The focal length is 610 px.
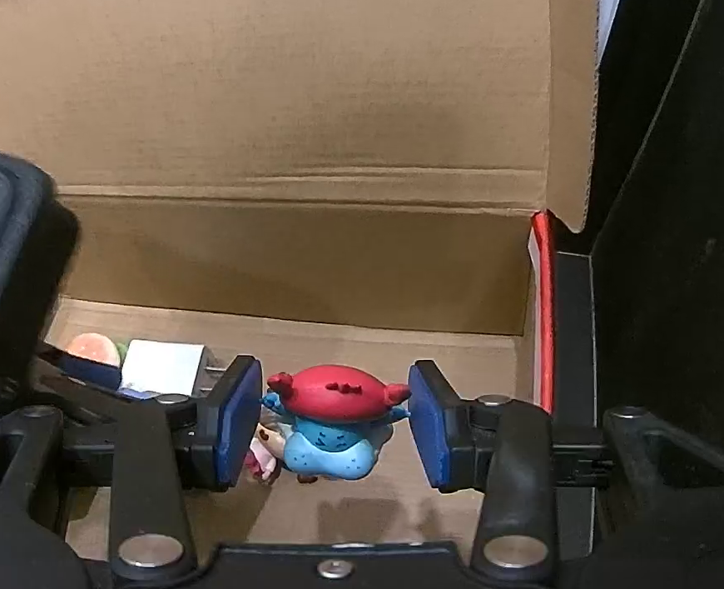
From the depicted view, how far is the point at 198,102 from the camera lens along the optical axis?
0.233 metres

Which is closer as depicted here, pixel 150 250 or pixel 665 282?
pixel 665 282

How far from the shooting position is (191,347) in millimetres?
330

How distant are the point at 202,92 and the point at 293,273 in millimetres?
100

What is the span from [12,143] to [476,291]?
235mm

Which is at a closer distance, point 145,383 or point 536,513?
point 536,513

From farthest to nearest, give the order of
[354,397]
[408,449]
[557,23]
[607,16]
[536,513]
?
[408,449], [607,16], [557,23], [354,397], [536,513]

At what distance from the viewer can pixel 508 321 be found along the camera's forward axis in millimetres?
302

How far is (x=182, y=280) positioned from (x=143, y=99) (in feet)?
0.372

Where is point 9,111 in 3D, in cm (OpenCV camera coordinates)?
(-16.8, -8.4, 25.9)

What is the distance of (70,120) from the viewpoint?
25.2 centimetres

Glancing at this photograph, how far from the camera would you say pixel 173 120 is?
240mm

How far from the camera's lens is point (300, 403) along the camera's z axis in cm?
13.4

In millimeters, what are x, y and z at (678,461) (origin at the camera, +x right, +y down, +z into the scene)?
(47, 25, 83)

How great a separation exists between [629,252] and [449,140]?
0.377 feet

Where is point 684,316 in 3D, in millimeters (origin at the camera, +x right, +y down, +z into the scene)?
(118, 10, 211)

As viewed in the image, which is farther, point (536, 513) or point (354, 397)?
point (354, 397)

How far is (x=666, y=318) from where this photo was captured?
227mm

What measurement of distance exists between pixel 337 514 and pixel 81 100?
21.7 centimetres

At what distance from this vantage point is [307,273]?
29.5cm

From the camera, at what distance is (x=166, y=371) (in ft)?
1.051

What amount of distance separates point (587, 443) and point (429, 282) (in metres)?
0.191

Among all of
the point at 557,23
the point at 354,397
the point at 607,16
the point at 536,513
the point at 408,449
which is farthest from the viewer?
the point at 408,449
